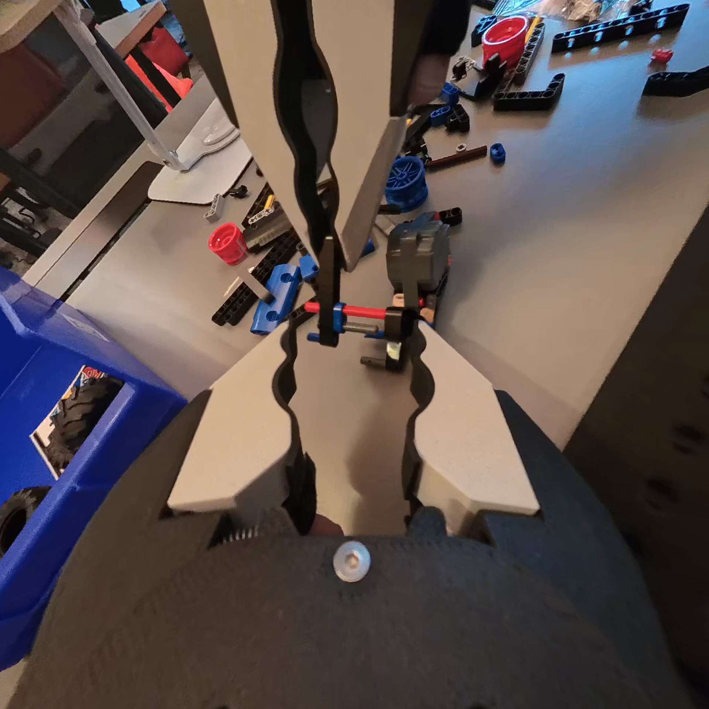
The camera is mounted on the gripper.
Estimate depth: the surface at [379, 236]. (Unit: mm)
216 mm
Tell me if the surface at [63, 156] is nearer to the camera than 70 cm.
No
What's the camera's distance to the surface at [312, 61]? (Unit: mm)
112 mm
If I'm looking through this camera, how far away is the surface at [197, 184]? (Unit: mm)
347 mm
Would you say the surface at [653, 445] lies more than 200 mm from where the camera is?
No
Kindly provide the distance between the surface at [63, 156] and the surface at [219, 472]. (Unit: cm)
148.8 cm
